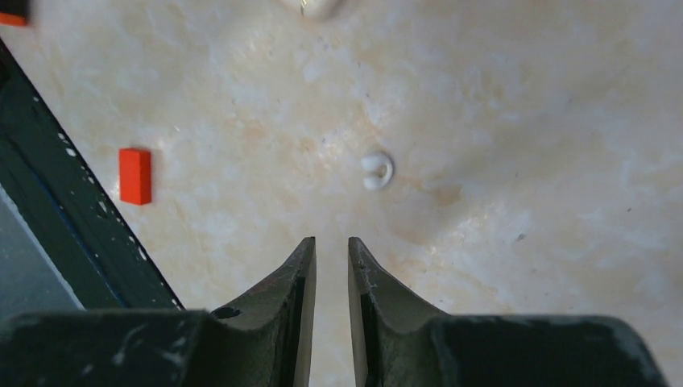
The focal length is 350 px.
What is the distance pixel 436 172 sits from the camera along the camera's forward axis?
249 millimetres

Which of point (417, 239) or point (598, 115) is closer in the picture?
point (598, 115)

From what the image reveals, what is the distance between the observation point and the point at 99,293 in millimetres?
374

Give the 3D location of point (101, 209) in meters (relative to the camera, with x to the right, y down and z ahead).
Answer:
(-0.248, 0.014, 0.355)

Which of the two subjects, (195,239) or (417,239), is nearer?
(417,239)

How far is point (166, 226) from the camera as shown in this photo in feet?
1.095

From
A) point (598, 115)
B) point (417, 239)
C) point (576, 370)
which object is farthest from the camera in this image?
point (417, 239)

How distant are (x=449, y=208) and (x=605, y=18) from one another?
5.71 inches

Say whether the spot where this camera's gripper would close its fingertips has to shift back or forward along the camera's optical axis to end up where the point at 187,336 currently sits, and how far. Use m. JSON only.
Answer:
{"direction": "back", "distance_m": 0.117}

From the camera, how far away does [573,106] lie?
216mm

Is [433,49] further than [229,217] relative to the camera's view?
No

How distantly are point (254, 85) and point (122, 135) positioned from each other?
0.490 feet

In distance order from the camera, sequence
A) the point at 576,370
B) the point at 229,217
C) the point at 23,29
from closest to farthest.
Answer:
1. the point at 576,370
2. the point at 229,217
3. the point at 23,29

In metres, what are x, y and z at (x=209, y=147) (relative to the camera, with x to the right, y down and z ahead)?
(-0.114, -0.042, 0.301)

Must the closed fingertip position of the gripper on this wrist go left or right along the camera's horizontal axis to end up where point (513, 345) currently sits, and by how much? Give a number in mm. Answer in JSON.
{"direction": "right", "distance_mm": 20}

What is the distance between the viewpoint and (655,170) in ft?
0.690

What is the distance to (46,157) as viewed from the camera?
36.0cm

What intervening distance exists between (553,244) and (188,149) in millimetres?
300

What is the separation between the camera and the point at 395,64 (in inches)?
9.51

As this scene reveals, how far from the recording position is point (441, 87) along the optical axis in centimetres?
23.6

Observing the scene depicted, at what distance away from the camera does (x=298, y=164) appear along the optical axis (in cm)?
27.9

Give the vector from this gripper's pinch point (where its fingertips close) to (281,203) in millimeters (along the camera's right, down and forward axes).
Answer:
(-46, -14, 142)

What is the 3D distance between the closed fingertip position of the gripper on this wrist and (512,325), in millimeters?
118

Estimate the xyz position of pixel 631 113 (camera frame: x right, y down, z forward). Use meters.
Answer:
(0.175, -0.050, 0.208)

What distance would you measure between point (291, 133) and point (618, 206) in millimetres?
230

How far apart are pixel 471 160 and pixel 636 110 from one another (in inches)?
3.83

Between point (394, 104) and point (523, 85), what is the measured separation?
0.273 ft
